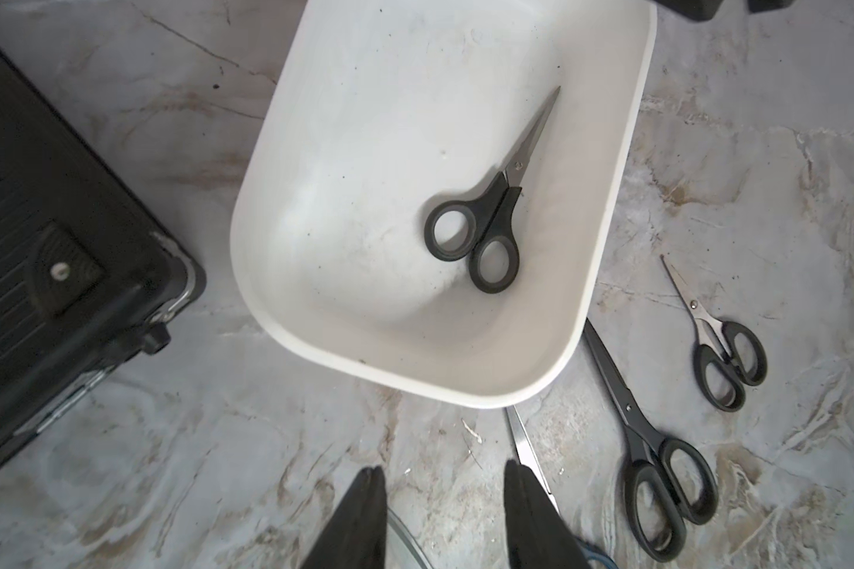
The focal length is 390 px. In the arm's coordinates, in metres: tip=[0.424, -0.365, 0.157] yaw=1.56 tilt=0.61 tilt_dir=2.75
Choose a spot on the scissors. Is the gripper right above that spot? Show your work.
Scissors: at (487, 213)
Going straight down, the gripper lands at: (389, 375)
Offset right in the image ≈ 0.058 m
Offset up in the image ≈ 0.090 m
Image right, in the arm's axes = (cos(yaw), sin(yaw)) = (cos(1.56), sin(1.56)) = (0.011, 1.000)
Image up, in the arm's axes = (-sin(yaw), cos(yaw)) = (-1.000, 0.011)
Move = offset right * image right + offset up * image up = 0.058 * (0.011, 1.000) + 0.090 * (-1.000, 0.011) = (-0.089, 0.059) m
Target = tip + move = (0.424, -0.365) + (-0.089, 0.059) = (0.335, -0.306) m
Length of the move = sqrt((-0.089)^2 + 0.059^2) = 0.107 m
Lined up (within 0.02 m)? 0.107 >= 0.02, so no
